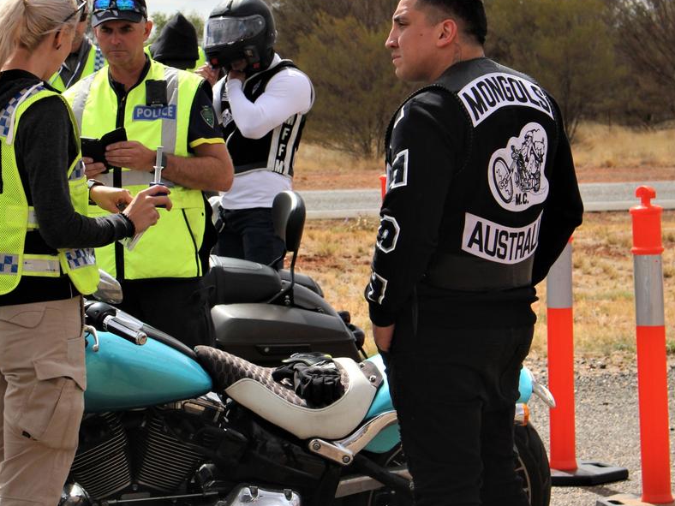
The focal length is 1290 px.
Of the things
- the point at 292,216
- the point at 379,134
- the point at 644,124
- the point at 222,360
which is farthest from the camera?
the point at 644,124

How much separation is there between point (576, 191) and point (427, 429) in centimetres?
87

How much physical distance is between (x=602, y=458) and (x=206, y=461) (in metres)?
2.58

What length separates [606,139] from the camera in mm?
37168

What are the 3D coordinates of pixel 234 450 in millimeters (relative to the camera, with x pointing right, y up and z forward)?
(-312, -599, 3911)

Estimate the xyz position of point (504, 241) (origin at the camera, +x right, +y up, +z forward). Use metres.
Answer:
(0.44, 0.03, 3.42)

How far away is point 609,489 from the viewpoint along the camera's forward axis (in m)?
5.46

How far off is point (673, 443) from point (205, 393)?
3.06 meters

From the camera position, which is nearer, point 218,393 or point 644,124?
point 218,393

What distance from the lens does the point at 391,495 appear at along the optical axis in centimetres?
408

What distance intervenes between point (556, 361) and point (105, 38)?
7.86 feet

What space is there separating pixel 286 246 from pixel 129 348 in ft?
4.27

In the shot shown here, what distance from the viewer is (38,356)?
338 cm

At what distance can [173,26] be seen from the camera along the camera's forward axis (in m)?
6.39

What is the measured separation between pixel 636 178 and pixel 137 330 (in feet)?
75.3

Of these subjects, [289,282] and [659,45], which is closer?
[289,282]

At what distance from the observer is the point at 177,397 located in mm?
3837

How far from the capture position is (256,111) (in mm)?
5724

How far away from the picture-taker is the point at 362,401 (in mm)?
4008

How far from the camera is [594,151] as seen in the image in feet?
110

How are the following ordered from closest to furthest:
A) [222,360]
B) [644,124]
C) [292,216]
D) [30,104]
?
[30,104]
[222,360]
[292,216]
[644,124]

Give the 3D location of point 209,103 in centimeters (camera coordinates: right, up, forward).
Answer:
(-45, 53, 453)
